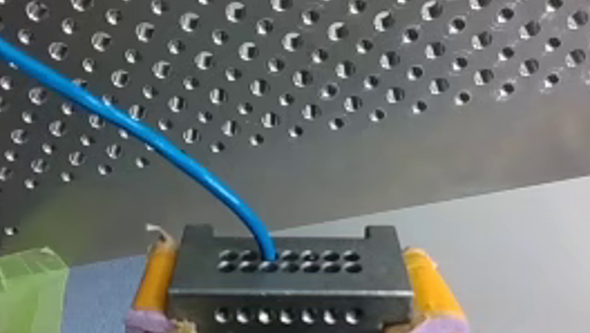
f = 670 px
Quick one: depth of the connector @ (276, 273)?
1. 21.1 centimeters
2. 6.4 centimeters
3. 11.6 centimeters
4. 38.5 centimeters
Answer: 3
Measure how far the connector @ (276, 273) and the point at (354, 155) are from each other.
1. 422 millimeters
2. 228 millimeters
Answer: 2
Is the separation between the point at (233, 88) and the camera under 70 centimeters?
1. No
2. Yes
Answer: 2
